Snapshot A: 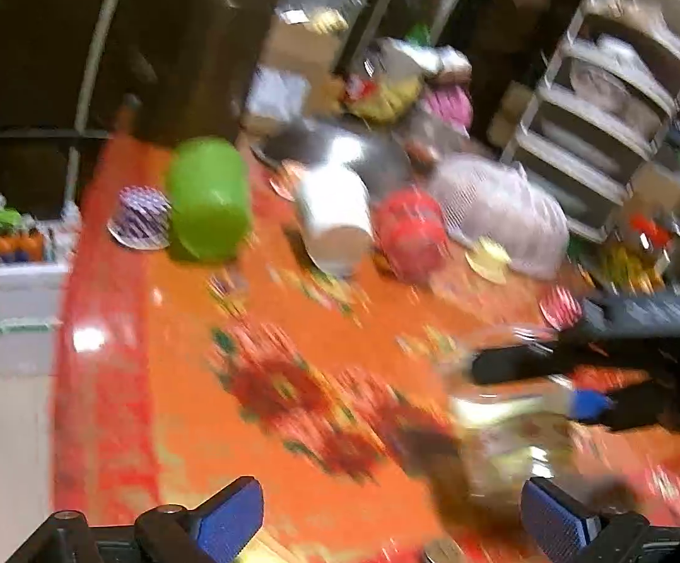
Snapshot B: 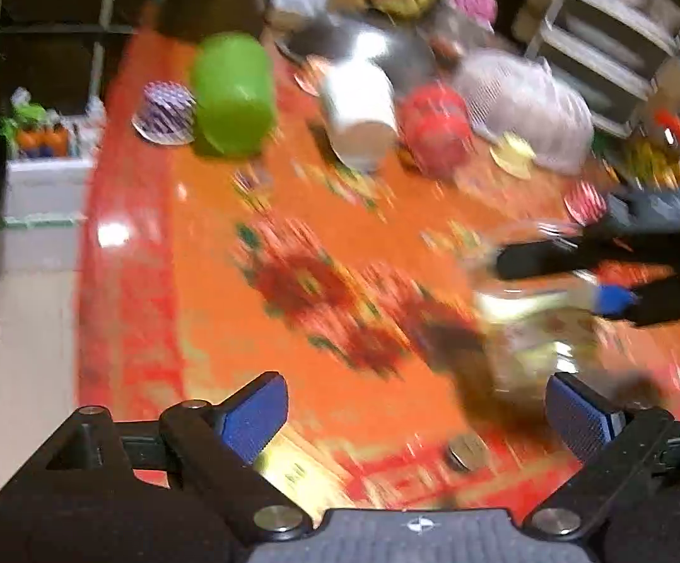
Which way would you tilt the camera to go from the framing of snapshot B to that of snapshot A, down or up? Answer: Up.
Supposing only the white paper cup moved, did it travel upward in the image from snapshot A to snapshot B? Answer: Yes.
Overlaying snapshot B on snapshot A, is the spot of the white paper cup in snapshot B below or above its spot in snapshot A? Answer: Above.
